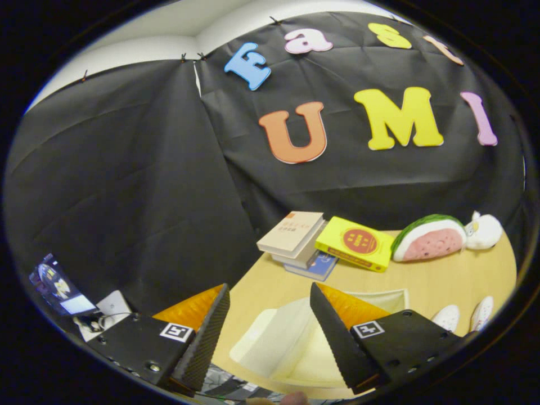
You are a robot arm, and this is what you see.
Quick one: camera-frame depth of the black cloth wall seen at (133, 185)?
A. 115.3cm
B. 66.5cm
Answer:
B. 66.5cm
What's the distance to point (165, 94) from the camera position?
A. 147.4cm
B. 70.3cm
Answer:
B. 70.3cm
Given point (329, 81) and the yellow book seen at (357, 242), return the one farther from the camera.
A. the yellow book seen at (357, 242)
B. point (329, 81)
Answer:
B. point (329, 81)
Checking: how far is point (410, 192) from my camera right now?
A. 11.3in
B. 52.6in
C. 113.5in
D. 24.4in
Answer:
D. 24.4in
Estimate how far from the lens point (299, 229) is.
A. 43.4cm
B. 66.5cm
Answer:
B. 66.5cm
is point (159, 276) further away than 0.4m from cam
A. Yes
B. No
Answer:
A. Yes
